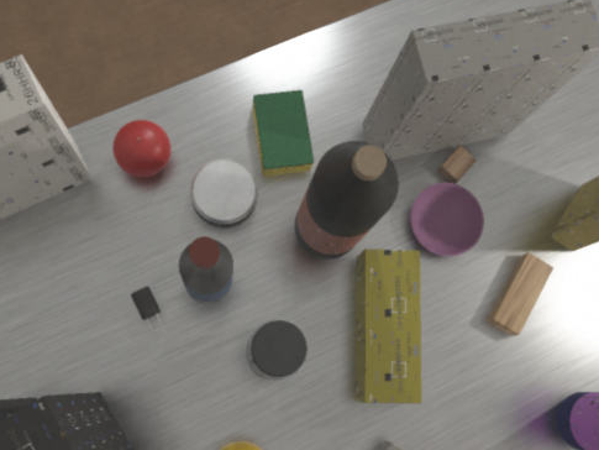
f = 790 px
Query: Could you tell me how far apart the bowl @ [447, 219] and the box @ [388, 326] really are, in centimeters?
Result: 18.8 cm
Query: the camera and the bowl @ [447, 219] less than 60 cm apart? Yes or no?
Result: no
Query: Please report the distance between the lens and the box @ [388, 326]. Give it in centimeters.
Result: 94.5 cm
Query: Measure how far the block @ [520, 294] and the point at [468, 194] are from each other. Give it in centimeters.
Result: 14.7 cm
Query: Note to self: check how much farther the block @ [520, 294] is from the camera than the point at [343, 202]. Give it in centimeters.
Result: 23.5 cm
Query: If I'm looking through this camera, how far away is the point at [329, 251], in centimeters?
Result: 96.6 cm
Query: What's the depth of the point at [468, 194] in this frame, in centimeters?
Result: 103.8 cm
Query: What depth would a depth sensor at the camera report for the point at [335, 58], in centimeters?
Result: 107.9 cm
